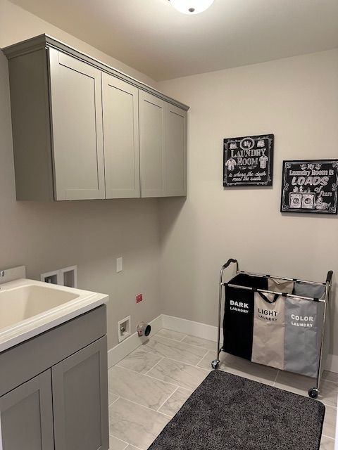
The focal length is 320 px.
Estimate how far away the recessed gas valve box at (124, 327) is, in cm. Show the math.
Edges: (129, 316), (119, 342)
Physical size ≈ 25.8 cm
Apparent size = √((129 − 119)² + (342 − 316)²) = 28 px
Depth = focal length × physical size / apparent size = 320 × 25.8 / 28 = 294.9 cm
